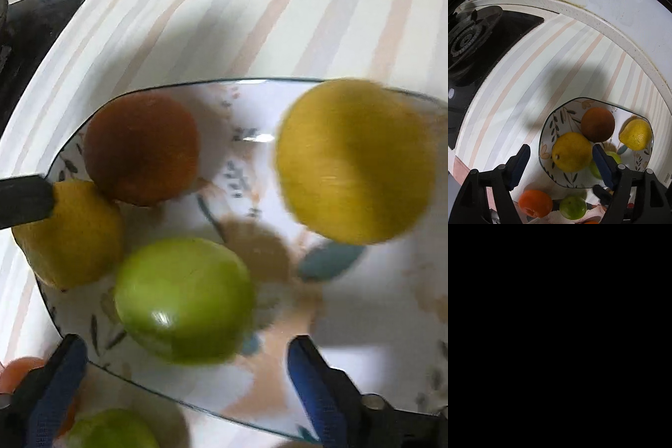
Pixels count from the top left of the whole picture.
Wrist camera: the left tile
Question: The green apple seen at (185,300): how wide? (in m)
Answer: 0.058 metres

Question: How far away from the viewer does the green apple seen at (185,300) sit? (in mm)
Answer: 109 millimetres

